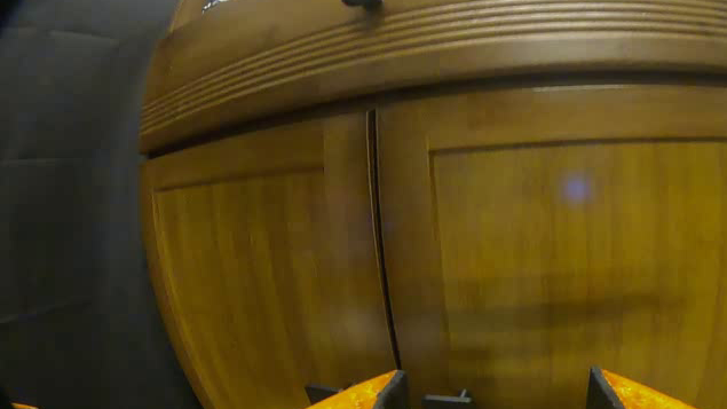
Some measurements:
Query: The surface at x=379, y=0 vs the surface at x=245, y=284, which is nearer the lens?
Result: the surface at x=379, y=0
Query: Judge whether the surface at x=291, y=24 lies more than 10 cm away from the camera.
Result: yes
Query: Distance, the surface at x=245, y=284 to the surface at x=639, y=191? A rough figure will do.
Result: about 27 cm
Query: Along the camera's optical axis, how much farther is the surface at x=321, y=307 than the surface at x=639, y=191? A rough figure will do.
Result: about 10 cm
Query: How far is the surface at x=358, y=85 from me, looking through this camera? A rough figure will do.
Result: about 21 cm
